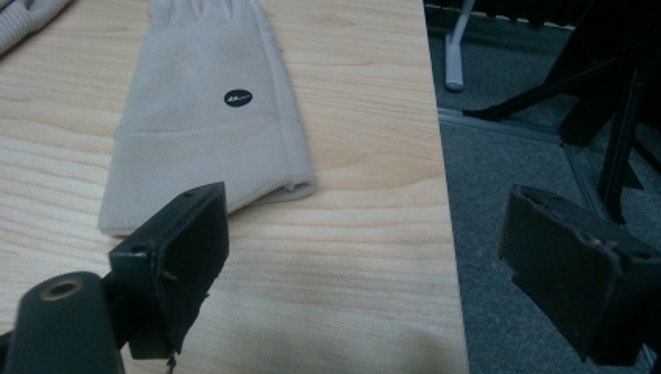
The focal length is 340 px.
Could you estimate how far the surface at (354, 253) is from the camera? 5.3 inches from the camera.
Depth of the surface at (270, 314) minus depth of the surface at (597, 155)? I'd say -41.7 inches.
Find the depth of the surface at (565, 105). 53.0 inches.
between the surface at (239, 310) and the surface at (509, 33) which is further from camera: Probably the surface at (509, 33).
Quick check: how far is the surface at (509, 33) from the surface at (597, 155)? I get 38.1 inches.
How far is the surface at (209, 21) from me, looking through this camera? Approximately 9.2 inches.
